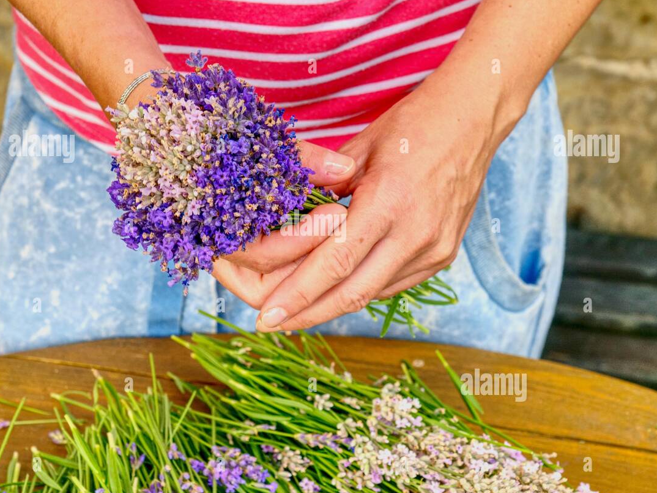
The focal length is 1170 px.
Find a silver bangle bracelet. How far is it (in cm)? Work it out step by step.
Location: (138, 82)
Endpoints: (117, 102), (172, 69)
Apparent span = sqrt((172 - 117)^2 + (102 - 69)^2) = 64 px
Actual span ≈ 3.4 cm
Distance from the camera = focal length * actual span / apparent span = 1170 * 3.4 / 64 = 62.2 cm
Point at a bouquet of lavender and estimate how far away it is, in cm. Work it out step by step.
Location: (218, 180)
Endpoints: (109, 108), (445, 304)
Apparent span = sqrt((445 - 109)^2 + (304 - 108)^2) = 389 px
Actual span ≈ 18.7 cm
Distance from the camera = focal length * actual span / apparent span = 1170 * 18.7 / 389 = 56.2 cm
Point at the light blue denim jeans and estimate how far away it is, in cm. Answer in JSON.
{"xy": [131, 294], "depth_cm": 82.9}
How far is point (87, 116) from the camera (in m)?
0.806
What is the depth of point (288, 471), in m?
0.671
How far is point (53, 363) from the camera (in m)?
0.773
